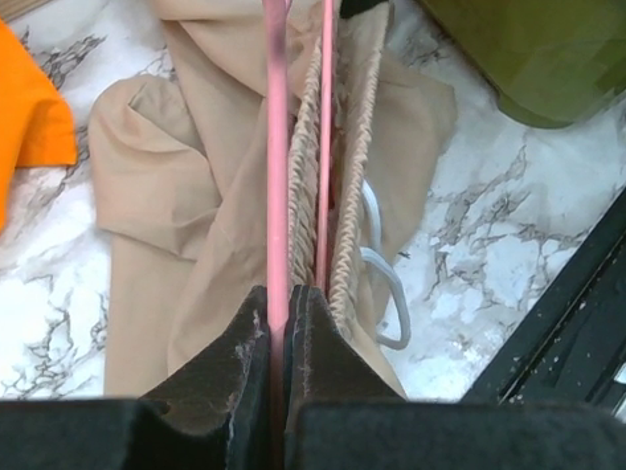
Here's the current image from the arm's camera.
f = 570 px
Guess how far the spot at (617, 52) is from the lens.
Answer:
Around 0.359 m.
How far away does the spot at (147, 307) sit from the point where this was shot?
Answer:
Close to 0.360 m.
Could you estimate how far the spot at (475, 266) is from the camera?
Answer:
Approximately 0.417 m.
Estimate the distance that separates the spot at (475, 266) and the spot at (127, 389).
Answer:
I get 0.251 m.
